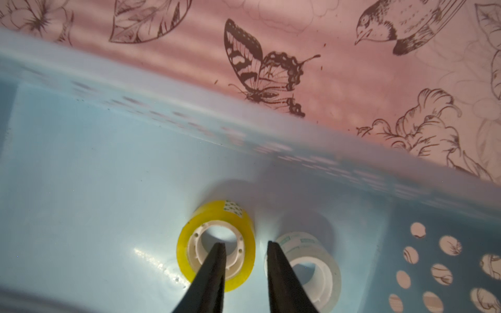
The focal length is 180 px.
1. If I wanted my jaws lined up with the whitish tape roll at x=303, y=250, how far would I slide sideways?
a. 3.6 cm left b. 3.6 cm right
b
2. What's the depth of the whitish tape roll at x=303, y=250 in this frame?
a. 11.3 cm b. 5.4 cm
a
